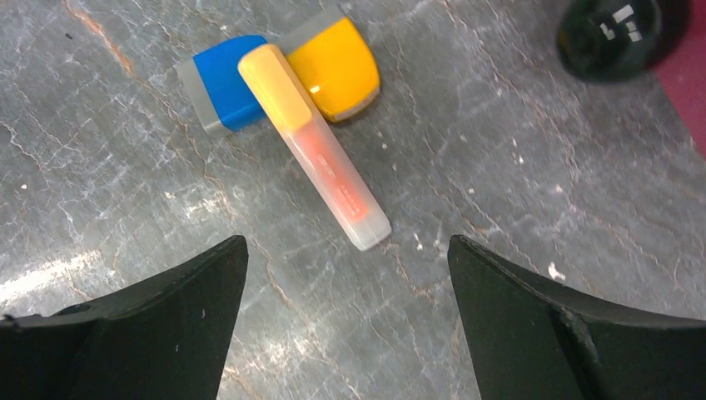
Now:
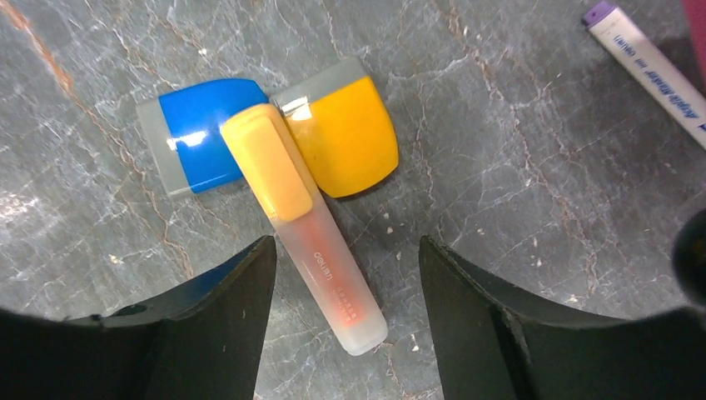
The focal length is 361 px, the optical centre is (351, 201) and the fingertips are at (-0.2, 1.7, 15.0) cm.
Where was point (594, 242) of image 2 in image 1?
[570, 136]
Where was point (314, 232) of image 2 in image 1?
[316, 139]
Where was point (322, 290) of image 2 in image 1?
[327, 188]
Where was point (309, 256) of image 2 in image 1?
[314, 159]
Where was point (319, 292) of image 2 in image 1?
[325, 191]
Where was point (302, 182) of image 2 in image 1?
[302, 98]
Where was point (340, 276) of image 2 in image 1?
[341, 175]
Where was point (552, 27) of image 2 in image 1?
out of view
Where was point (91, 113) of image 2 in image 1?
[146, 86]
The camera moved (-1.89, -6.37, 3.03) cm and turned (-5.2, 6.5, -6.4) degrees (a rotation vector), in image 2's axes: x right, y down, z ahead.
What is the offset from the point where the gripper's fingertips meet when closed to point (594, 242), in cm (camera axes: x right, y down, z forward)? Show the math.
Same point in image 1: (570, 136)
Lens distortion: small
With the camera's turn undone = (570, 136) rotated by (5.2, -6.5, 6.4) degrees = (528, 128)
Parallax in y = 128 - 242 = -114 px
Pixels from centre = 128 - 201 = -73 px
Depth = (focal length · move down - pixels from centre · move ahead) / parallax = (361 · (-6.37) - (-73) · 3.03) / (-114) = (-2299.57 - (-221.19)) / (-114) = -2078.38 / (-114) = 18.2 cm
Right of the camera ≈ 12.4 cm
Down from the camera ≈ 2.1 cm
From the fingertips = (right, down, depth) - fingertips = (12.4, 2.1, 18.2) - (-0.2, 1.7, 15.0) = (12.6, 0.4, 3.2) cm
Between the fingers? no
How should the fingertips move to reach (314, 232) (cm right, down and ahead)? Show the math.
Same point in image 1: (316, 139)
Lens distortion: small
With the camera's turn undone = (316, 139) rotated by (5.2, -6.5, 6.4) degrees = (282, 97)
Parallax in y = 97 - 232 = -135 px
Pixels from centre = 97 - 201 = -104 px
Depth = (focal length · move down - pixels from centre · move ahead) / parallax = (361 · (-6.37) - (-104) · 3.03) / (-135) = (-2299.57 - (-315.12)) / (-135) = -1984.45 / (-135) = 14.7 cm
Right of the camera = (x - centre x) · depth / focal length = (314 - 351) · 14.7 / 361 = -1.5 cm
Down from the camera = (y - centre y) · depth / focal length = (232 - 201) · 14.7 / 361 = 1.3 cm
From the fingertips = (right, down, depth) - fingertips = (-1.5, 1.3, 14.7) - (-0.2, 1.7, 15.0) = (-1.3, -0.4, -0.3) cm
Between the fingers? yes
